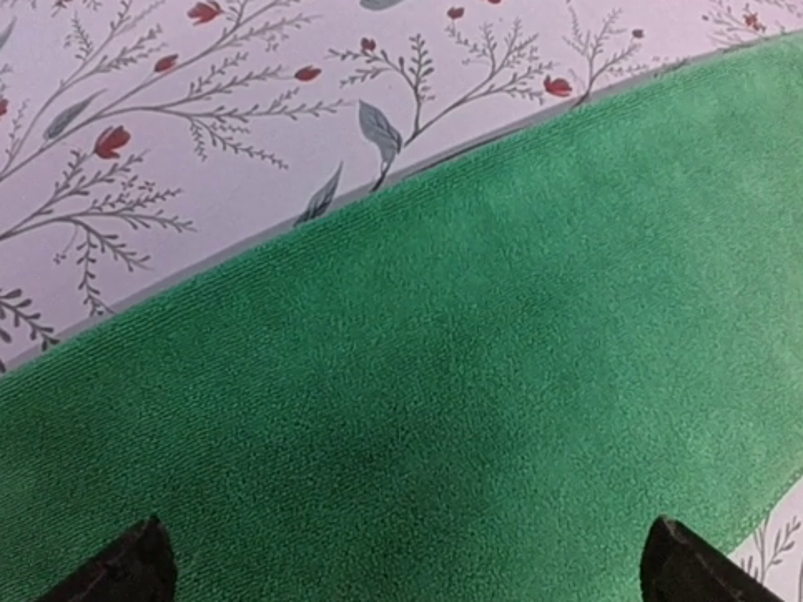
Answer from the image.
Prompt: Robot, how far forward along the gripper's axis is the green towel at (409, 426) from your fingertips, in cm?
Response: 5.6 cm.

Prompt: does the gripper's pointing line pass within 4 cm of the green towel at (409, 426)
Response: Yes.

